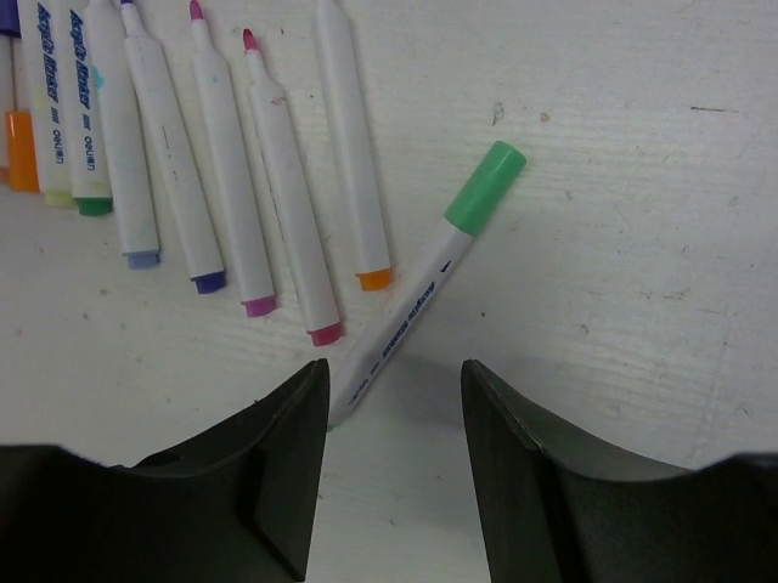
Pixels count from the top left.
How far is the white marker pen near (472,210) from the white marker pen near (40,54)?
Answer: Approximately 17.0 cm.
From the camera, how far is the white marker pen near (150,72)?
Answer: Approximately 17.1 cm.
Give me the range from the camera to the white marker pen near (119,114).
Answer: Approximately 17.4 cm.
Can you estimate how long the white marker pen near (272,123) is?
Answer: Approximately 11.2 cm.
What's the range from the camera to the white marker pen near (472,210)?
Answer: Approximately 15.6 cm.
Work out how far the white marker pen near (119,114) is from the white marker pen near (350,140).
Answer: Approximately 8.8 cm.
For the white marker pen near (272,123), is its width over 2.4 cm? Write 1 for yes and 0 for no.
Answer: 0
